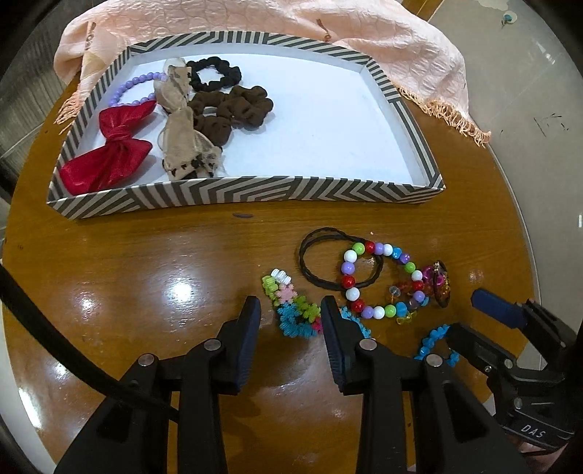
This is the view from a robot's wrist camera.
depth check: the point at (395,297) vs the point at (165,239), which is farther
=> the point at (395,297)
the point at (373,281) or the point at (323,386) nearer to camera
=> the point at (323,386)
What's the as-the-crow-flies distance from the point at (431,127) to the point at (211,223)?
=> approx. 345 mm
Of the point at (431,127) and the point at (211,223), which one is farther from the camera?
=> the point at (431,127)
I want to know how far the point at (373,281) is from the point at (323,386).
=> approx. 85 mm
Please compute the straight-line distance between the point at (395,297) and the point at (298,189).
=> approx. 110 mm
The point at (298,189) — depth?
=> approx. 142 mm
